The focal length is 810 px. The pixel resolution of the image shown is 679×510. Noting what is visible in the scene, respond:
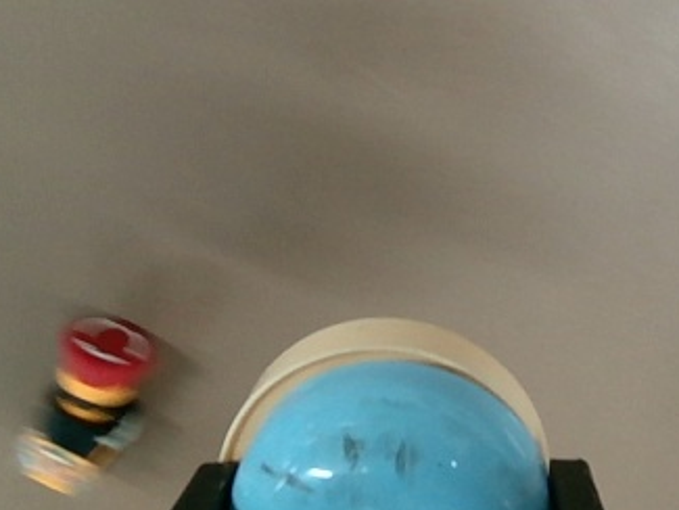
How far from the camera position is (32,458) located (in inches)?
15.32

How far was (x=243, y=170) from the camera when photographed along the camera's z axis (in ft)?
1.16

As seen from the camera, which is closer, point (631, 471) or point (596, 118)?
point (596, 118)

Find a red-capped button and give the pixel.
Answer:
(86, 404)

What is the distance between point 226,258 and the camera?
36.9cm

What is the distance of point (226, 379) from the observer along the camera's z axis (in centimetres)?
38.7

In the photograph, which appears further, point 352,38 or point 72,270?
point 72,270

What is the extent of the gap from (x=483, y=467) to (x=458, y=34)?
22.3cm

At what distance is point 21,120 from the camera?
37.0cm

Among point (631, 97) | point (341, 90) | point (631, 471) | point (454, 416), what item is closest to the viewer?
point (454, 416)

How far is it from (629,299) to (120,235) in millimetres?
226

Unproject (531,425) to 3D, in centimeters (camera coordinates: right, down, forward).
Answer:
(3.6, 3.2, 14.9)

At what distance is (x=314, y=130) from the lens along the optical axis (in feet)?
1.12

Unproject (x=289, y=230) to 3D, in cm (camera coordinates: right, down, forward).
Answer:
(-2.1, -1.1, 35.8)

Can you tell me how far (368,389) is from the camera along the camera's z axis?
0.14m

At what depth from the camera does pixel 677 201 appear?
0.32 m

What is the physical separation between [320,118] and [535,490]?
0.23 m
